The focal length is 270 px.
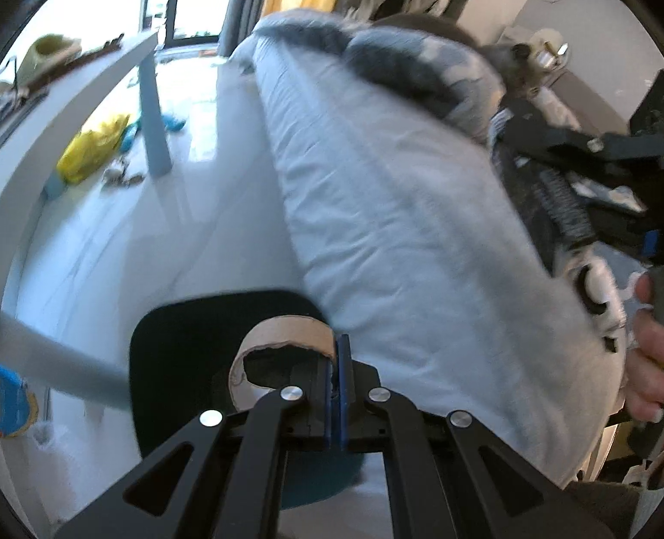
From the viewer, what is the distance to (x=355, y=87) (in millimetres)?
283

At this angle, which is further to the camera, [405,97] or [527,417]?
[405,97]

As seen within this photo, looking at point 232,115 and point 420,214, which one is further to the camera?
point 232,115

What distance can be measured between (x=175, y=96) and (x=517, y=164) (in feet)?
4.581

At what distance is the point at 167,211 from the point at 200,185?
0.429 ft

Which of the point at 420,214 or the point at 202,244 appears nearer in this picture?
the point at 420,214

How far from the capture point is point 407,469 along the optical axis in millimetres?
46

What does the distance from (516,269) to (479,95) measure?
20.6 cm

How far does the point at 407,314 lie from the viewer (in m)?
0.195

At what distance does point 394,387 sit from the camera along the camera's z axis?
189mm

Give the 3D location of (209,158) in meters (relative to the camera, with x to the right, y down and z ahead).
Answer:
(-0.394, -0.361, 0.734)

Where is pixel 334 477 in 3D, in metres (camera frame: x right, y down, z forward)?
(0.002, 0.192, 0.188)

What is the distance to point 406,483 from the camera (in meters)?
0.042

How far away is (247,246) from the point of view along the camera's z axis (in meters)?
0.615

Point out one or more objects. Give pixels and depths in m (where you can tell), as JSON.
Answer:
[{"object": "yellow bag", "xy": [95, 147]}, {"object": "torn brown cardboard ring", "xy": [285, 334]}, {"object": "dark round bin", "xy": [181, 351]}, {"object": "bed", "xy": [401, 214], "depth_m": 0.204}]

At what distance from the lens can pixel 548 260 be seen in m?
0.086

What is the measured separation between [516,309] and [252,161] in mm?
824

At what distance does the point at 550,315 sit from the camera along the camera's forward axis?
0.476ft
